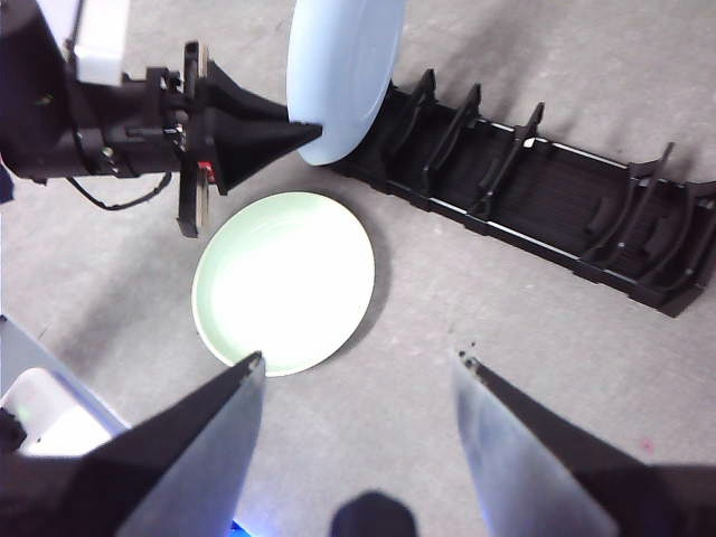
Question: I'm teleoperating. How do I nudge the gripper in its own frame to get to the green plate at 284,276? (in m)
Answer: 0.089 m left / 0.136 m down / 0.392 m forward

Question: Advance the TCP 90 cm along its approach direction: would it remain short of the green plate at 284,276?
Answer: No

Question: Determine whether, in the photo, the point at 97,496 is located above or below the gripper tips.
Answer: Below

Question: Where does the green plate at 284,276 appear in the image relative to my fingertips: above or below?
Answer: Above

